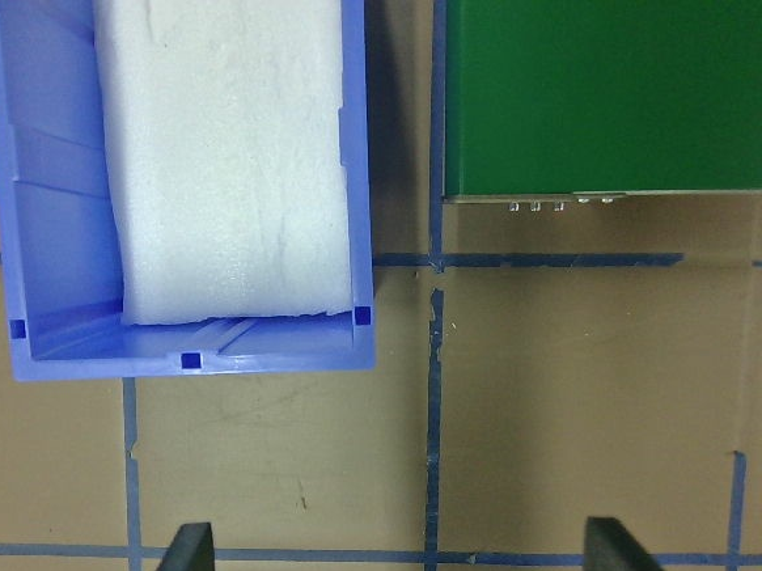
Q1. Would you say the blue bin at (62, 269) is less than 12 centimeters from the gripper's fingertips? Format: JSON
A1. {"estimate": false}

